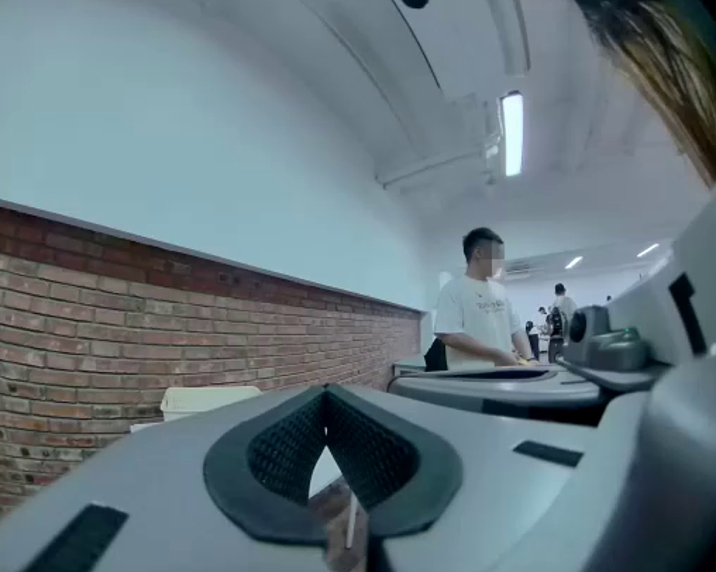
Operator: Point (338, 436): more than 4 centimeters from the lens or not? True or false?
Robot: true
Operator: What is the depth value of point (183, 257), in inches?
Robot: Its depth is about 27.6 inches.
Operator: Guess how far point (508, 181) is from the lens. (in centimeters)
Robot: Looks like 264.2 centimeters.
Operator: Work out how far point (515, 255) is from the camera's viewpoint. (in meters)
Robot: I'd estimate 2.848 meters.
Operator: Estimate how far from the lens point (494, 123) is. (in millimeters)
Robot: Approximately 1594 millimeters.
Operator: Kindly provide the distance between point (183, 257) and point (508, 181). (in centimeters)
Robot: Looks like 376.1 centimeters.
